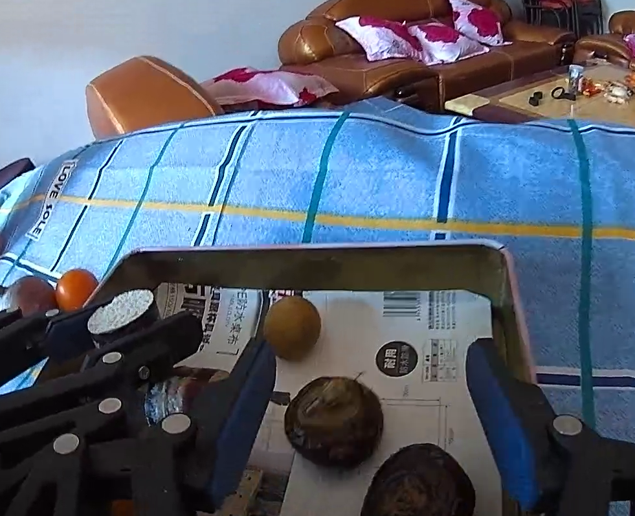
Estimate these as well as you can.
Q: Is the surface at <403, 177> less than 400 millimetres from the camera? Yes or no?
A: Yes.
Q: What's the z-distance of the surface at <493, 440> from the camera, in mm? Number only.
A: 84
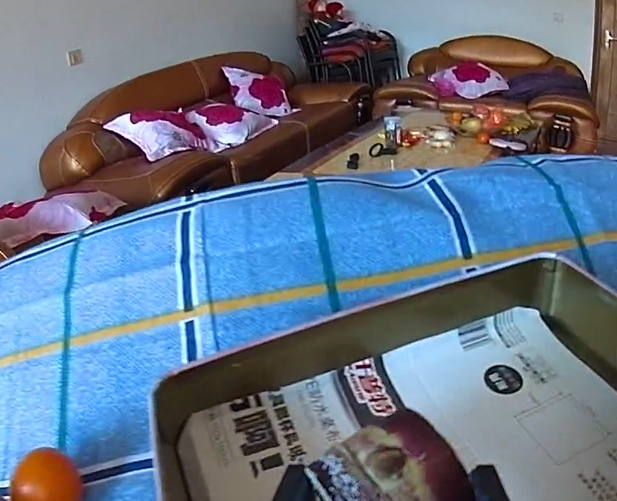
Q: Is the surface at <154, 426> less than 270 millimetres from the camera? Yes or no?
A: Yes.
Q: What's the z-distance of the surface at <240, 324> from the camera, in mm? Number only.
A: 235
